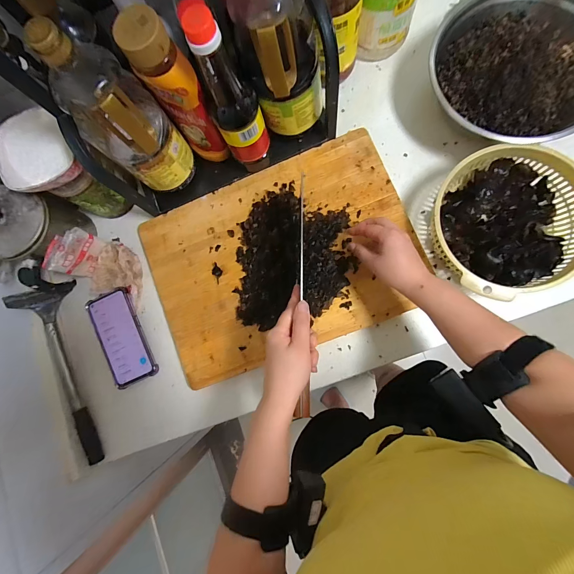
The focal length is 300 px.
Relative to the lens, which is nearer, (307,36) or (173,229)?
(307,36)

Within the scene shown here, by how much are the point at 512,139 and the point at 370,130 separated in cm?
20.6

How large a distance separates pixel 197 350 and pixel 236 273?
0.145 metres

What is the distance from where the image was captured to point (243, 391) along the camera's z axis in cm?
52.5

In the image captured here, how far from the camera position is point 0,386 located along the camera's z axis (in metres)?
0.445

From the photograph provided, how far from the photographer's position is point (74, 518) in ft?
1.554

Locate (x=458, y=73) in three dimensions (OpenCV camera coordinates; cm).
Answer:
(27.1, -33.8, 48.4)

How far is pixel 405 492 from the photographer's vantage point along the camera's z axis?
0.966ft

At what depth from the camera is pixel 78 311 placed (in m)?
0.576

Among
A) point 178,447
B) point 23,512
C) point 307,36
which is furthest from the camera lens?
point 178,447

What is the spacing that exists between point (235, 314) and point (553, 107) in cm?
57.2

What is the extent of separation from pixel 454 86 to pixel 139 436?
0.784 meters

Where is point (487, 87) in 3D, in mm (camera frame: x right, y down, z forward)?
(303, -301, 464)

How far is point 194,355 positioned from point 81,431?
0.819 feet

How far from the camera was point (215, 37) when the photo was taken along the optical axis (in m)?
0.297

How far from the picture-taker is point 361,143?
50.3cm

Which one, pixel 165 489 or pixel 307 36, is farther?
pixel 165 489

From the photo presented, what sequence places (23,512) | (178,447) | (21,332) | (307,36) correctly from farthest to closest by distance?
(178,447), (21,332), (23,512), (307,36)

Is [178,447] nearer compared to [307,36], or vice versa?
[307,36]

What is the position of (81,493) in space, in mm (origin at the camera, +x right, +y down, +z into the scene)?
(-343, 345, 493)

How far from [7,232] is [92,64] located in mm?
288

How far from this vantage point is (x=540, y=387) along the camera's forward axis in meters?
0.273

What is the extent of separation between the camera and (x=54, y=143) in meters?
0.426
